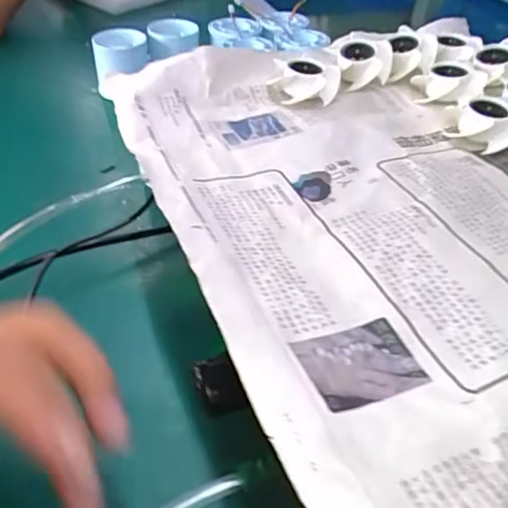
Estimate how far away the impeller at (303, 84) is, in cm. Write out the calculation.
Endpoints: (266, 82), (340, 84)
Actual size: about 4.8 cm
Size in the image = sqrt((340 - 266)^2 + (84 - 82)^2) = 74 px
Focal length: about 500 px
Distance from the camera = focal length * actual size / size in the image = 500 * 4.8 / 74 = 32.4 cm
